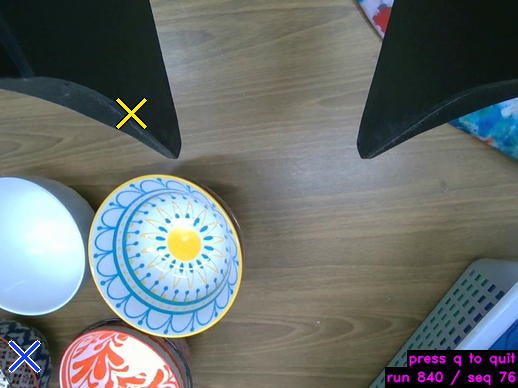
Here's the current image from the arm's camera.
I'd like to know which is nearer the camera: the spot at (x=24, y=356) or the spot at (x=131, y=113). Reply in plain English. The spot at (x=131, y=113), it seems.
